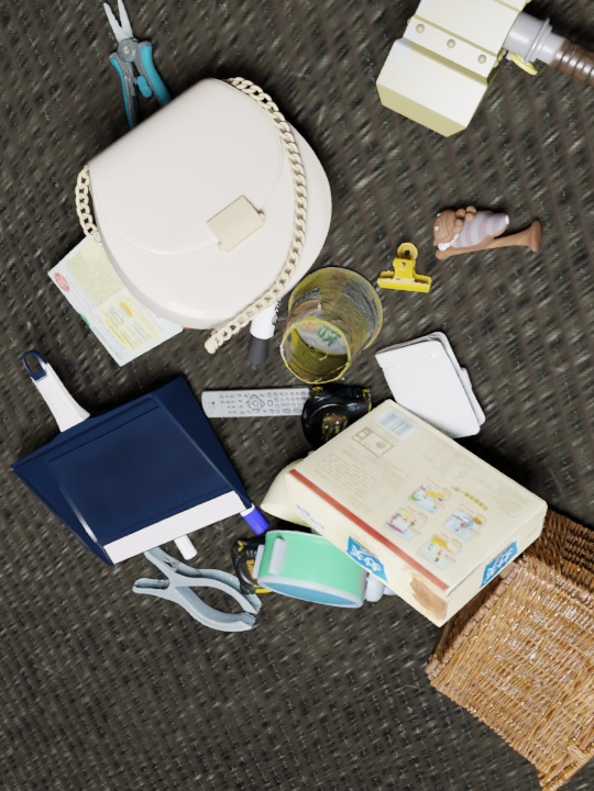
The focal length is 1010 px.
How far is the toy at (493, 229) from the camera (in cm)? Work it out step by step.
Opposite edges: (432, 234), (541, 225)
True span ~ 10.2 cm
Apparent span = sqrt((541 - 432)**2 + (234 - 225)**2) = 109 px
Distance from the camera = focal length * true span / apparent span = 1010 * 10.2 / 109 = 94.5 cm
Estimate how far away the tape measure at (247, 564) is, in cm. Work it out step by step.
Opposite edges: (247, 537), (253, 593)
True span ~ 6.7 cm
Apparent span = sqrt((253 - 247)**2 + (593 - 537)**2) = 56 px
Distance from the camera = focal length * true span / apparent span = 1010 * 6.7 / 56 = 120.8 cm
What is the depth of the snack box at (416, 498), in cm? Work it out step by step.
Opposite edges: (330, 439), (500, 571)
True span ~ 21.1 cm
Apparent span = sqrt((500 - 330)**2 + (571 - 439)**2) = 215 px
Distance from the camera = focal length * true span / apparent span = 1010 * 21.1 / 215 = 99.1 cm
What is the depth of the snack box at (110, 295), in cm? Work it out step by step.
Opposite edges: (66, 254), (155, 347)
True span ~ 13.6 cm
Apparent span = sqrt((155 - 66)**2 + (347 - 254)**2) = 129 px
Distance from the camera = focal length * true span / apparent span = 1010 * 13.6 / 129 = 106.5 cm
